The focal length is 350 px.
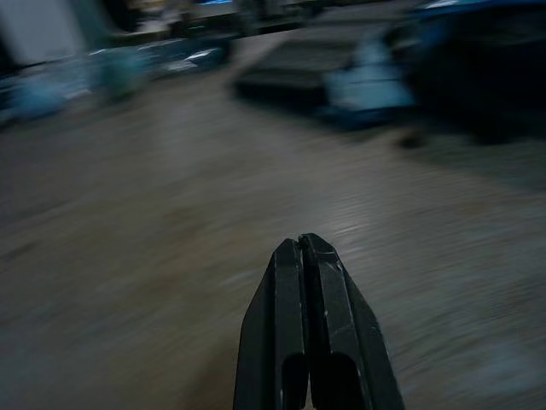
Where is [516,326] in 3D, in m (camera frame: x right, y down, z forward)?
(0.096, 0.050, 0.142)

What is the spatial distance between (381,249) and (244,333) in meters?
0.127

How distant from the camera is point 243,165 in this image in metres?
0.272

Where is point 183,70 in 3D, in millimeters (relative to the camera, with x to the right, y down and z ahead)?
(-129, -185, 488)

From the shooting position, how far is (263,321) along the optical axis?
0.241ft

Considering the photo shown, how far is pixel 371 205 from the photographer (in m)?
0.215

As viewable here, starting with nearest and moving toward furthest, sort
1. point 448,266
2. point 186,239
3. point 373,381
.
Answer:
point 373,381, point 448,266, point 186,239

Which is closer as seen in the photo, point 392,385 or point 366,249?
point 392,385

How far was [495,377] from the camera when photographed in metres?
0.127

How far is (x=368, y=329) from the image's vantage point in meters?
0.071

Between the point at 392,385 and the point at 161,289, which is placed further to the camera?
the point at 161,289

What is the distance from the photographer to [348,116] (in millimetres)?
309

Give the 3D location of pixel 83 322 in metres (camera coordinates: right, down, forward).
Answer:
(-0.093, 0.057, 0.168)

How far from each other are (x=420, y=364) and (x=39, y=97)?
0.478 meters

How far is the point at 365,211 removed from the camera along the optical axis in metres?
0.211

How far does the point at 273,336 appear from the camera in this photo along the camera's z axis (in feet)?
0.227

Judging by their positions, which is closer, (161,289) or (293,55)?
(161,289)

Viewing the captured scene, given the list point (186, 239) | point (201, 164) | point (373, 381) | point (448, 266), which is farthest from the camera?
point (201, 164)

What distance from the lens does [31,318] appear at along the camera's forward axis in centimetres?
17.4

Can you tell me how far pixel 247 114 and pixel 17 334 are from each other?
0.844 ft

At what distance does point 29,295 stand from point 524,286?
9.62 inches

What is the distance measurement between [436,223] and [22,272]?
0.238 metres

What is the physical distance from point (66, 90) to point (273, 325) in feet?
1.519
